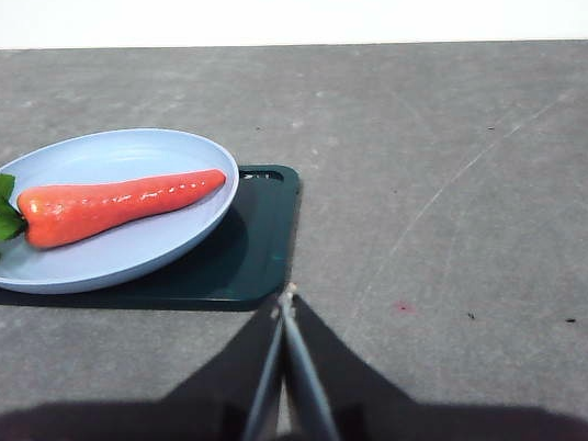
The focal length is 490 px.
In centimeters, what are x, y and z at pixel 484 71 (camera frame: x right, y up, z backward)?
(22.7, 17.8, -59.4)

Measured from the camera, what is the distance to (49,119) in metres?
0.545

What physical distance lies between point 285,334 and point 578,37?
2.424ft

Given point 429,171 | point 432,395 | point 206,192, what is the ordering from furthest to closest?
point 429,171
point 206,192
point 432,395

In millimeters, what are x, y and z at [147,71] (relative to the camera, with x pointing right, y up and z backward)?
(-197, 200, -660)

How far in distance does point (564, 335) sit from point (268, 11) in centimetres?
59.7

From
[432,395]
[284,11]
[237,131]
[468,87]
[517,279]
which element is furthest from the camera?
[284,11]

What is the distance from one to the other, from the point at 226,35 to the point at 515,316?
0.603 meters

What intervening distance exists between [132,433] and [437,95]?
54.2cm

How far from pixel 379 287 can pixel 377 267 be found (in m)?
0.020

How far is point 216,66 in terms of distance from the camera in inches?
26.27

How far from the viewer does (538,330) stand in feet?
0.898

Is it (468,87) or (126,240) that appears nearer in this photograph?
(126,240)

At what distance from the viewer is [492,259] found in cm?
32.2

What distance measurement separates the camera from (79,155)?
1.369 ft

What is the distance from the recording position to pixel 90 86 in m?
0.626

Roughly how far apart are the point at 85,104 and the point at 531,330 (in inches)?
20.36

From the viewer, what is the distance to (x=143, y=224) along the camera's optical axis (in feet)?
1.165

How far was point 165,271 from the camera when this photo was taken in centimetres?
31.8

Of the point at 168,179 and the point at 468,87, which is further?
the point at 468,87

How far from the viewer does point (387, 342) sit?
0.892 ft

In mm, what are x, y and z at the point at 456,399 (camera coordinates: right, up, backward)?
(78, -86, -242)

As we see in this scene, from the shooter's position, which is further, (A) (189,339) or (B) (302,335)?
(A) (189,339)
